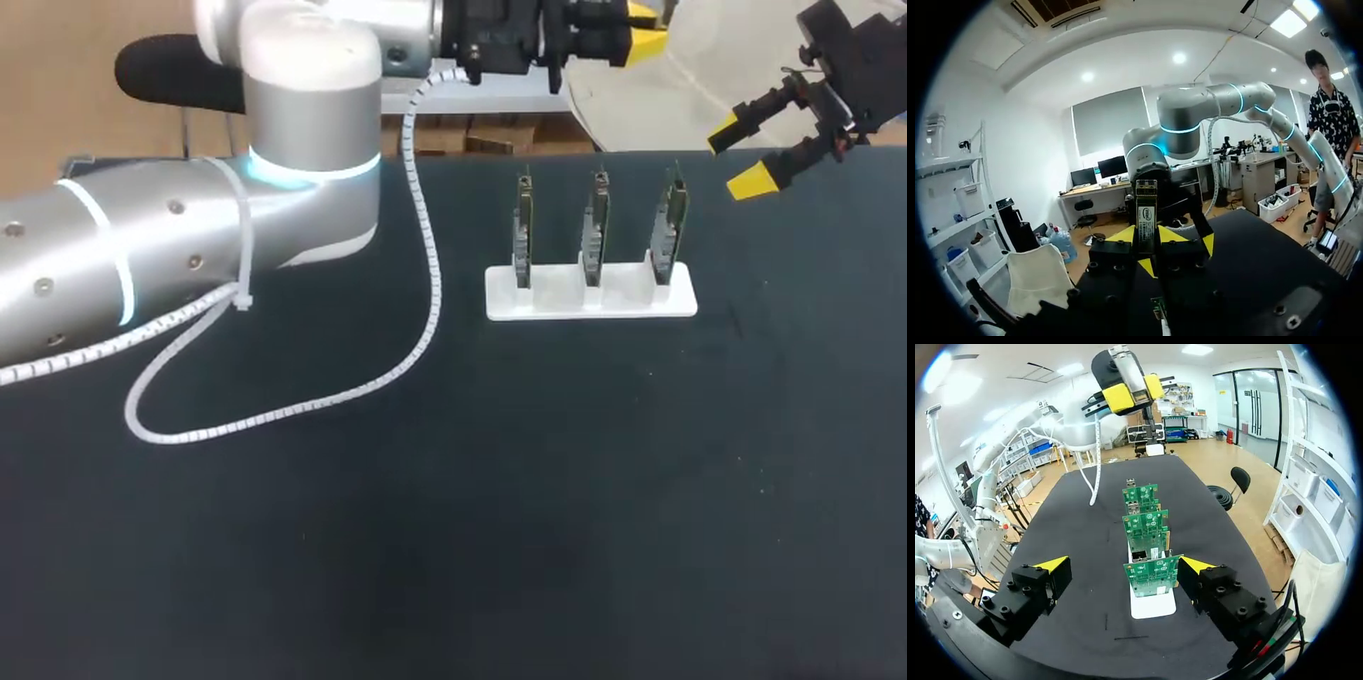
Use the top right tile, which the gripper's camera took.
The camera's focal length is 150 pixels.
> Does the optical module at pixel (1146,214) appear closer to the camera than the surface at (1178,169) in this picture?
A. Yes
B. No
A
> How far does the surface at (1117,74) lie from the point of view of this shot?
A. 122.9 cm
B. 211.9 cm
B
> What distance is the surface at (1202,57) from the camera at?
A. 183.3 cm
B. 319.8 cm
A
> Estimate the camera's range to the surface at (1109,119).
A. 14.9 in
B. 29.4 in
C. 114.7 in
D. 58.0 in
C
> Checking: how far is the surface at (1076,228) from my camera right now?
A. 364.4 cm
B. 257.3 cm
B
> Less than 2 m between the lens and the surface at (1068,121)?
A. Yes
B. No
B
